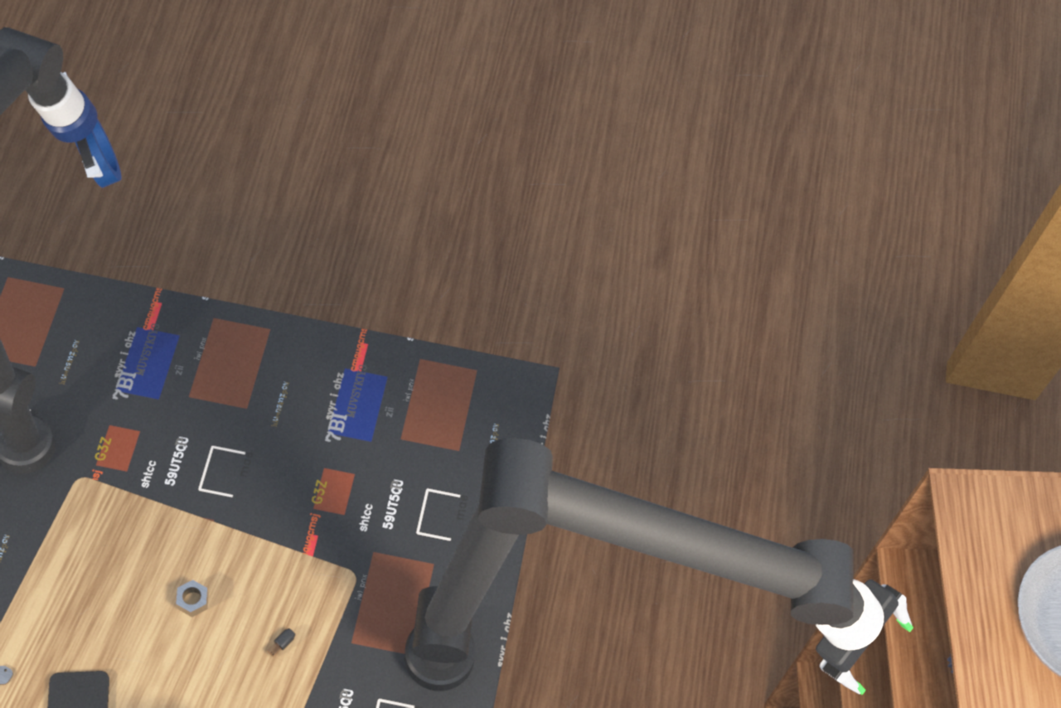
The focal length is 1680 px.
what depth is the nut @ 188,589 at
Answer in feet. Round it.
7
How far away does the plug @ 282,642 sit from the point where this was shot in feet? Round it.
7
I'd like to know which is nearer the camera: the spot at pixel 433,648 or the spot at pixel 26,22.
spot at pixel 433,648
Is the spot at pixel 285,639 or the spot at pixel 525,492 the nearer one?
spot at pixel 525,492
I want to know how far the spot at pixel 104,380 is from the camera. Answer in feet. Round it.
8
